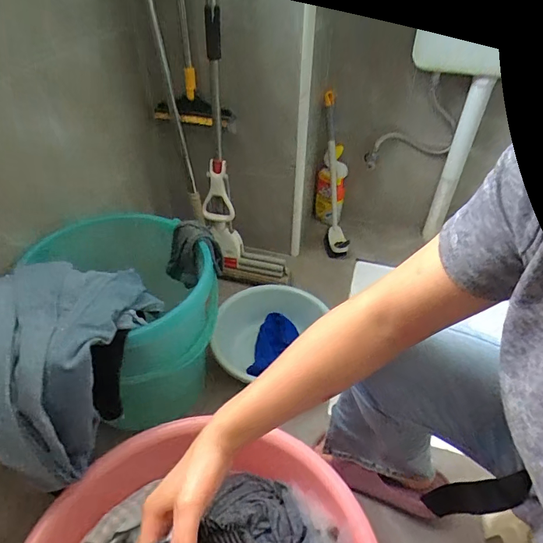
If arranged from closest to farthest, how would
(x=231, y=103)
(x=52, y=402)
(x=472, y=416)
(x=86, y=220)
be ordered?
(x=472, y=416), (x=52, y=402), (x=86, y=220), (x=231, y=103)

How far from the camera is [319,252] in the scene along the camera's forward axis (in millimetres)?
1382

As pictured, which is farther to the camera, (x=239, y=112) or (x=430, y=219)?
(x=430, y=219)

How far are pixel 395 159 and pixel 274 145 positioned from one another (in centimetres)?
42.3

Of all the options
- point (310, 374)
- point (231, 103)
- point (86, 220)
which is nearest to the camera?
point (310, 374)

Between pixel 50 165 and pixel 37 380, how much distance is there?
769 millimetres

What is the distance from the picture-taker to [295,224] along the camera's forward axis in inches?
48.71

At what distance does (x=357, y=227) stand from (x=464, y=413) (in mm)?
1014

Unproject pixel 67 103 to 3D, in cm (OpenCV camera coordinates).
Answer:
(-40.4, -33.3, 81.2)

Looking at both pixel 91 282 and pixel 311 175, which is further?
pixel 311 175

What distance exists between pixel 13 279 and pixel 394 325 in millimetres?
518

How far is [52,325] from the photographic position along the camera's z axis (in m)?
0.530

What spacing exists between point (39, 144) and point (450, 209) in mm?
1184

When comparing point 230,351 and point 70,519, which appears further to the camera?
point 230,351

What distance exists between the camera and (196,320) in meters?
0.716

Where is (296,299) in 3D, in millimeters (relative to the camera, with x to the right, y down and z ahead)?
(69, 77, 1139)

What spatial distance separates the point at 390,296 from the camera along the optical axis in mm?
360

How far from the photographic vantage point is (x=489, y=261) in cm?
28.6

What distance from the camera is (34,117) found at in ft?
2.747

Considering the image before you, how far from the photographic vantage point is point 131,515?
0.643m

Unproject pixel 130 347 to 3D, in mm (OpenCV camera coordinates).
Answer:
(-212, 115, 618)

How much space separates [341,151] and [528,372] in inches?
45.63

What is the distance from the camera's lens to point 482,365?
18.18 inches
